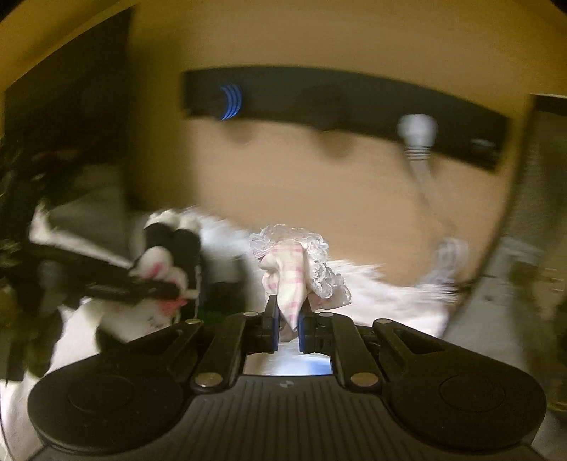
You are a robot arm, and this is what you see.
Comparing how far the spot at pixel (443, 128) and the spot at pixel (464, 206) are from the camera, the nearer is the spot at pixel (443, 128).
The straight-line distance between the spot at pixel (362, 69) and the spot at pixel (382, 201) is 19.0 cm.
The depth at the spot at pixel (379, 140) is 32.2 cm.
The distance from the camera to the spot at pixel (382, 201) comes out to 36.8 cm.
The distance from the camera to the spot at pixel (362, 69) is 27.0 cm.
